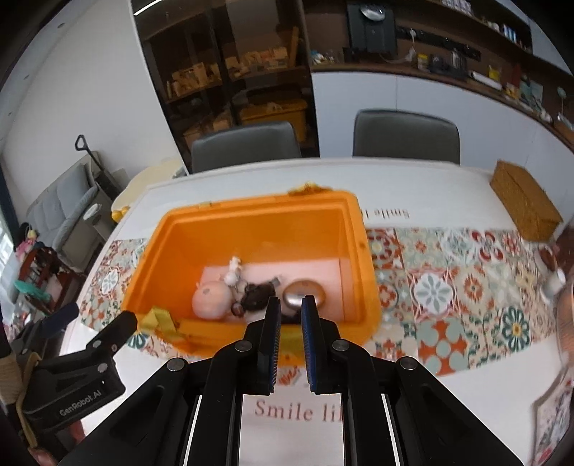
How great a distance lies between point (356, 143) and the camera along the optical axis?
60.7 cm

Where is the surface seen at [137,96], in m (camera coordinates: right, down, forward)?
(-1.130, -1.118, 1.050)

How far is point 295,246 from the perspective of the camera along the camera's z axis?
34.9 cm

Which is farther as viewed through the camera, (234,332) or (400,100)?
(400,100)

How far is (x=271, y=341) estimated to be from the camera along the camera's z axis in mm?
84

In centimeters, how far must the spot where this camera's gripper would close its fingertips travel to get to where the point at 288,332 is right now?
5.5

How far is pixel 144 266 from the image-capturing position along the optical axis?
0.253 metres

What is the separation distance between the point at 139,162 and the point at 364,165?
188.5 cm

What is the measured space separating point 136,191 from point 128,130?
0.606 m

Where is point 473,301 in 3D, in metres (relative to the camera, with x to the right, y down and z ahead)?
(0.323, 0.096, 0.283)

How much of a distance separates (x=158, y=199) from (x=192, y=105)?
870mm

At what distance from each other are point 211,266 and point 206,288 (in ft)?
0.257

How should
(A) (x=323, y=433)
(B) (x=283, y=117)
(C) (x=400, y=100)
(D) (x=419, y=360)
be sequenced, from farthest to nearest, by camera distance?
1. (B) (x=283, y=117)
2. (C) (x=400, y=100)
3. (D) (x=419, y=360)
4. (A) (x=323, y=433)

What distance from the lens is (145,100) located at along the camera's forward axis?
1.092m

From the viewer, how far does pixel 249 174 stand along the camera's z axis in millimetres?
629

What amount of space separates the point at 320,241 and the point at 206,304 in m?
0.202

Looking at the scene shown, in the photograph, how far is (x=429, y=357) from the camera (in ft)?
0.819

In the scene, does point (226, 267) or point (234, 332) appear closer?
point (234, 332)

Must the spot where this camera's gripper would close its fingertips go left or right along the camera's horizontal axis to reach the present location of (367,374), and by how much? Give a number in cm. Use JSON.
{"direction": "right", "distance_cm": 2.5}

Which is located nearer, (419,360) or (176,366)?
(176,366)

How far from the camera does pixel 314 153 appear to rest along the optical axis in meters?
1.198

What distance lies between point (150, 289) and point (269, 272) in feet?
0.649

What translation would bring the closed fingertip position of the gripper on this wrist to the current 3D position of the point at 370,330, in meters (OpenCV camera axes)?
(0.064, 0.032, 0.035)

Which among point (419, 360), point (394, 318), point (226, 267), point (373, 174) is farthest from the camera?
point (373, 174)

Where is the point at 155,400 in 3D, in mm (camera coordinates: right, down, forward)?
(-46, 52, 51)

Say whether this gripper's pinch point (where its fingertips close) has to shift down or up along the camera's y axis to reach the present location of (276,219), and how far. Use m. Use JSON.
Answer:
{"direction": "up", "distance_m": 0.074}

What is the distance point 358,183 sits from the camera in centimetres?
52.5
